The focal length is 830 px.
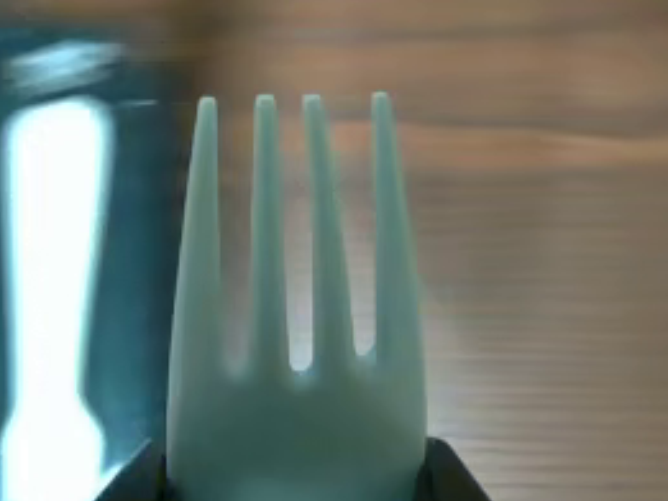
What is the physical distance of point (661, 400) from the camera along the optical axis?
0.283 m

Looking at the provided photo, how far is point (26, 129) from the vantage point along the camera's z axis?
28.1 cm

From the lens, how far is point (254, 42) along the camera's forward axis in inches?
10.92

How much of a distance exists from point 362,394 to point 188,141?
20.8 centimetres

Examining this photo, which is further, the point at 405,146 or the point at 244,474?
the point at 405,146

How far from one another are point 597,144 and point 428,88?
2.27 inches

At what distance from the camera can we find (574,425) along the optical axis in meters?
0.286

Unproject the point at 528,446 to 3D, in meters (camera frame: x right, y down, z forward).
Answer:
(0.065, 0.065, 0.288)

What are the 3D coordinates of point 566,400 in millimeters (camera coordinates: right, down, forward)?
(77, 49, 285)

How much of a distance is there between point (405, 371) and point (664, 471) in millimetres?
231

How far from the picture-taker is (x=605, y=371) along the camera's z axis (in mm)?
283

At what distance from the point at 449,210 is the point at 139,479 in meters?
0.207

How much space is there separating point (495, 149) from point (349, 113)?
0.050 m

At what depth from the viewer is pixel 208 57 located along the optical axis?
279 mm

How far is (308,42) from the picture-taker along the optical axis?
27.6cm

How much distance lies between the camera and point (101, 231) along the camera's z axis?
0.284 m

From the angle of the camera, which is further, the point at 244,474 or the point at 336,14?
the point at 336,14

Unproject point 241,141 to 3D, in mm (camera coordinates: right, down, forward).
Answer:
(-32, -37, 282)

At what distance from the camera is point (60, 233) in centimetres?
28.5

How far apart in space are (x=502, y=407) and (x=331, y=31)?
0.456 ft
